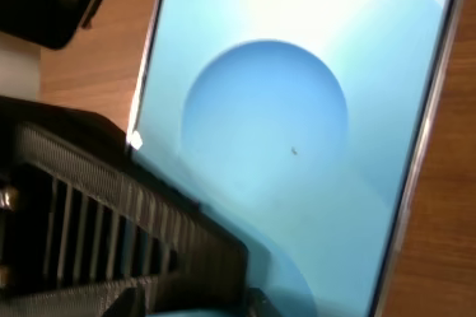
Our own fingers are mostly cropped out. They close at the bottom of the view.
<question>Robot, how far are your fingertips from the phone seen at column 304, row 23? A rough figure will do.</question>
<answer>Around 7 centimeters, I'd say.</answer>
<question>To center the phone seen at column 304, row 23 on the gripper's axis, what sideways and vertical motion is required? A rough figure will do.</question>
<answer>Shift 3 centimeters to the right and 6 centimeters up.</answer>
